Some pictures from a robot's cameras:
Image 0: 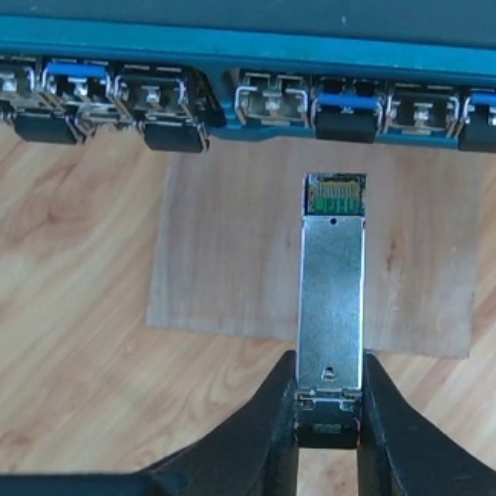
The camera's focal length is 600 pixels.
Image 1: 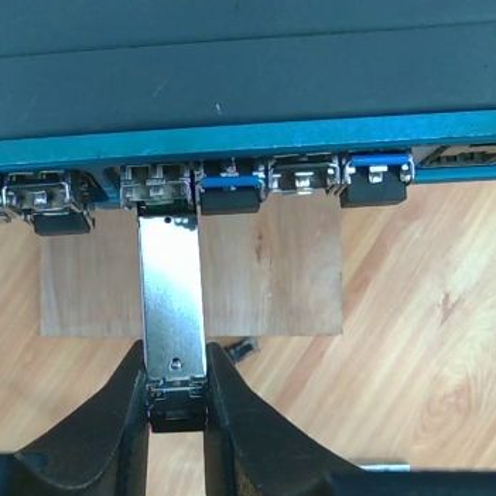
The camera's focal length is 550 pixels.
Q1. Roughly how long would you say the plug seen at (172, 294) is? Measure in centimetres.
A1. 5.1 cm

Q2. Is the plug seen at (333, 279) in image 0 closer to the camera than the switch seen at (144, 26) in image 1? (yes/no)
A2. No

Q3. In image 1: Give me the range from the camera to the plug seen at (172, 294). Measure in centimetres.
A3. 12.4 cm

